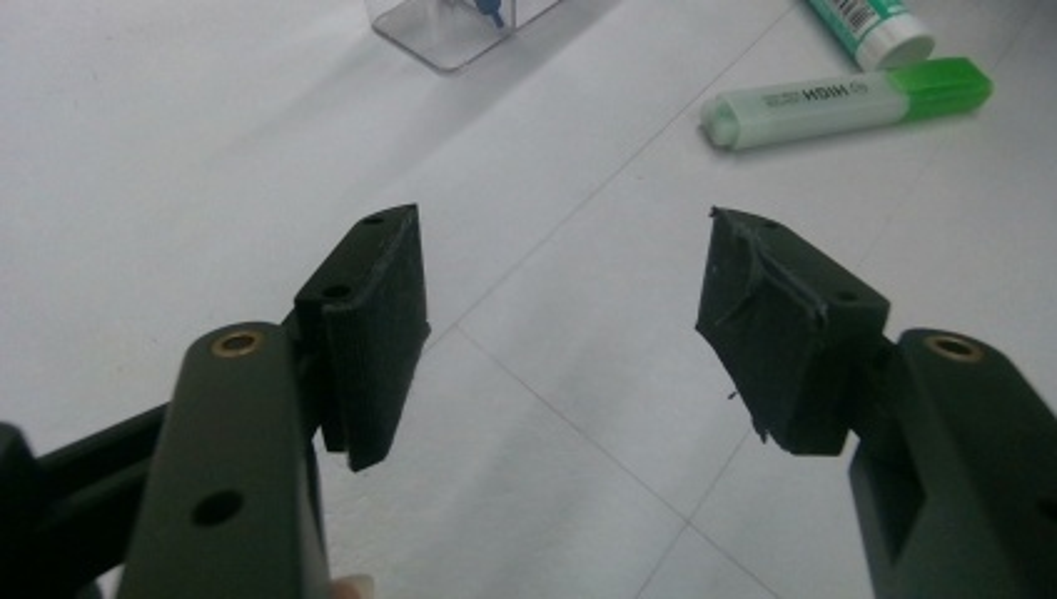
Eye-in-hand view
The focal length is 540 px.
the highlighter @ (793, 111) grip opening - 0.021 m
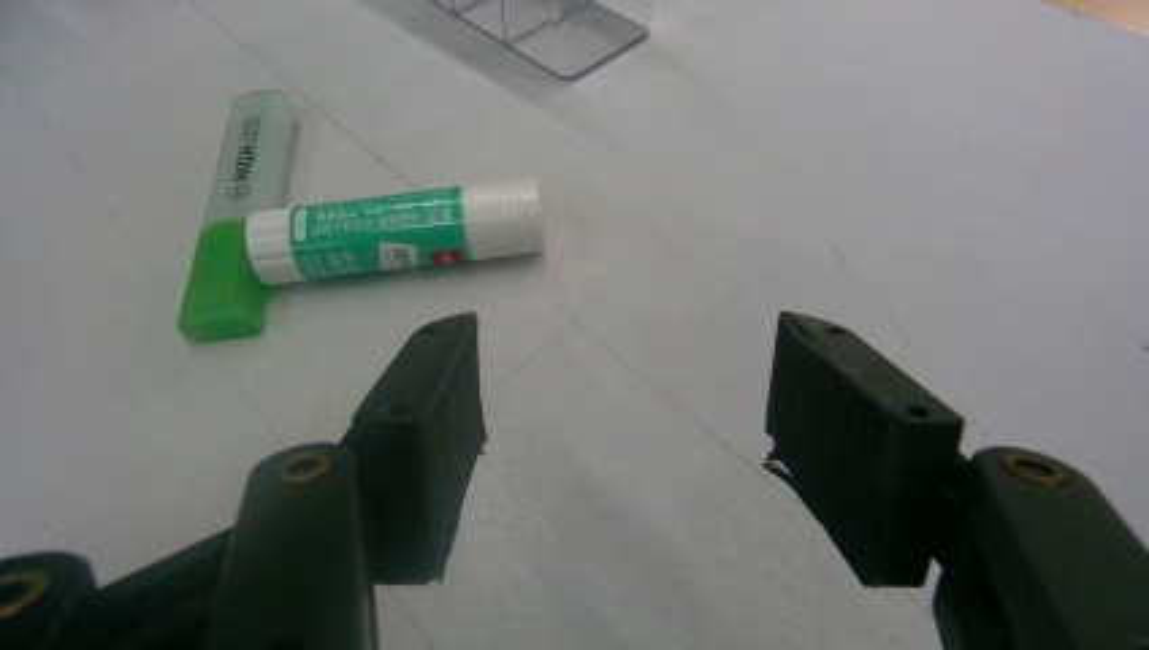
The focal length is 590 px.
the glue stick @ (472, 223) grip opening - 0.025 m
